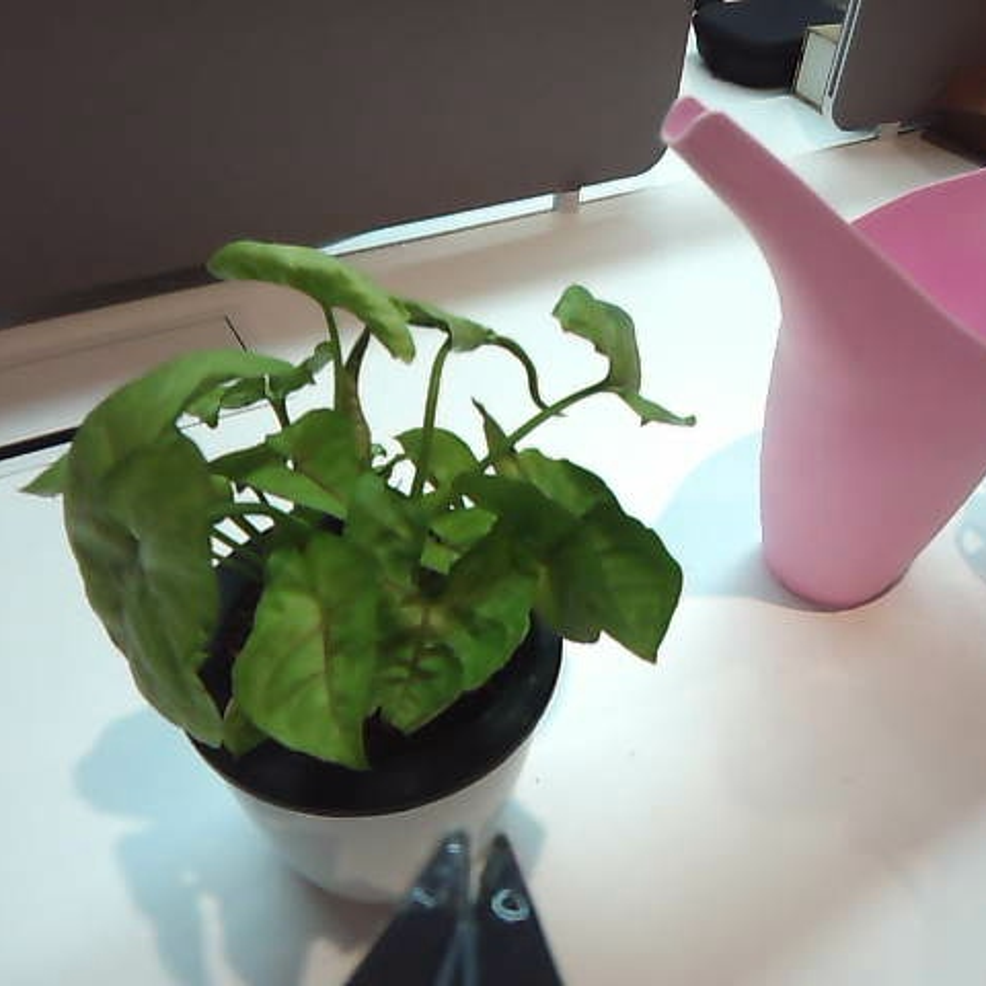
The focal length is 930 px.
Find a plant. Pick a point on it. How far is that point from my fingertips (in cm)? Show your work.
Where the fingertips would meet: pixel (478, 869), depth ≈ 9.5 cm
Plant: pixel (399, 600), depth ≈ 24.7 cm
Ahead = object depth - fingertip depth = 24.7 - 9.5 = 15.2 cm
Right of the fingertips ≈ -3.6 cm
Down from the fingertips ≈ -1.0 cm
Total distance = √(ahead² + right² + down²) = √(15.2² + (-3.6)² + (-1.0)²) = 15.7 cm
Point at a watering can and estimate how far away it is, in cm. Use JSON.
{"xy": [937, 309], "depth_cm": 34.8}
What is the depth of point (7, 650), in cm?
46.2
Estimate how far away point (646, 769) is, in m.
0.44
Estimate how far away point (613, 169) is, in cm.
82.8
